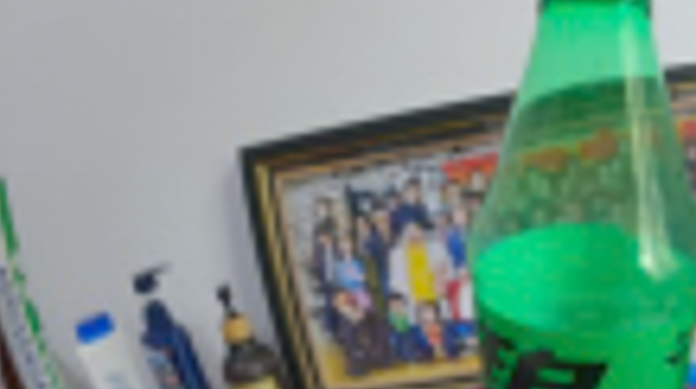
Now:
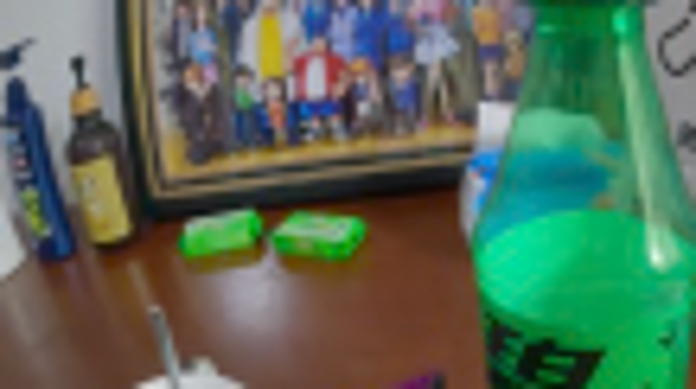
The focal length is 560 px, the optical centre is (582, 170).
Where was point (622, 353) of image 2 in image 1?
moved
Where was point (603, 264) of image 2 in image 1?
moved
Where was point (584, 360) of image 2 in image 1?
moved
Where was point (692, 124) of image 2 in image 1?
out of view
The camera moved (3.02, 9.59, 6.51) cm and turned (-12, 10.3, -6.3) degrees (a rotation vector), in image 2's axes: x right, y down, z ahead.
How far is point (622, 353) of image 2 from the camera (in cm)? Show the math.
Same point in image 1: it moved, so can't triangulate
Depth by eye ~ 13.3 cm
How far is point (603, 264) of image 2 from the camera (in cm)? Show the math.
Same point in image 1: it moved, so can't triangulate
Depth by eye ~ 12.9 cm
